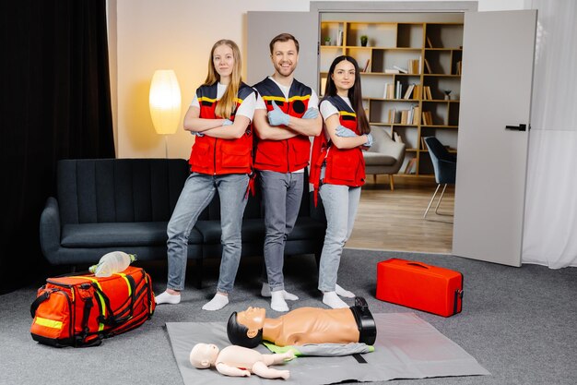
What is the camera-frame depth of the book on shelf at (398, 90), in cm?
1003.9
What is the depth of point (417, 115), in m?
10.023
